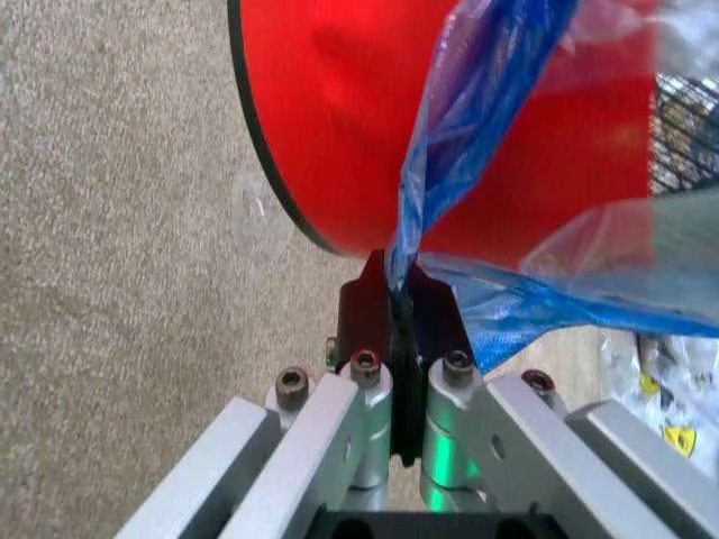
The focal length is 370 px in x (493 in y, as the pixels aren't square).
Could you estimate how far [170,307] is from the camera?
0.264 m

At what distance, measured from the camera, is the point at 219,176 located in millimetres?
310

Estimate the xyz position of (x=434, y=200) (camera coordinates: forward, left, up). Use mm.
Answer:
(117, -24, 17)

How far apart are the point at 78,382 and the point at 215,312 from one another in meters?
0.092

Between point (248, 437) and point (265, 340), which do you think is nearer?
point (248, 437)

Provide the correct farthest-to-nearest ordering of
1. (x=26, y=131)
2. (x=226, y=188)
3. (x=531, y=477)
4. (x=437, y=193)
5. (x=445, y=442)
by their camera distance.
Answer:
(x=226, y=188) > (x=26, y=131) > (x=437, y=193) > (x=445, y=442) > (x=531, y=477)

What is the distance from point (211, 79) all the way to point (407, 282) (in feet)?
0.924

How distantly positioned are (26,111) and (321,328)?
250 millimetres

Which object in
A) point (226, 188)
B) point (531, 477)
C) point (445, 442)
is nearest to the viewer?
point (531, 477)

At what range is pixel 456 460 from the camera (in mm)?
89

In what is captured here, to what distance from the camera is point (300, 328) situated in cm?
34.2

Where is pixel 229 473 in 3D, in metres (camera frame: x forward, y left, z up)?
(0.067, 0.023, -0.027)

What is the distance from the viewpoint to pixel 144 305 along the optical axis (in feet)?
0.830

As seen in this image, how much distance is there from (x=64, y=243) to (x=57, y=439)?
9.1 centimetres

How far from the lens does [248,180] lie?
33.0 cm

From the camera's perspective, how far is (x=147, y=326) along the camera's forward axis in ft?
0.828

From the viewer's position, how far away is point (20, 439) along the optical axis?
0.653 ft

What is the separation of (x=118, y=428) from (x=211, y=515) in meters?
0.216

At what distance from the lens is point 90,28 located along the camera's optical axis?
26.6cm

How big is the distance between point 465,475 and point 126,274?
24.7 cm

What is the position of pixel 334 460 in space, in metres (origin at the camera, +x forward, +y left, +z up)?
(0.070, 0.005, -0.027)

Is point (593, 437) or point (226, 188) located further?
point (226, 188)

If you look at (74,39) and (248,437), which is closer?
(248,437)
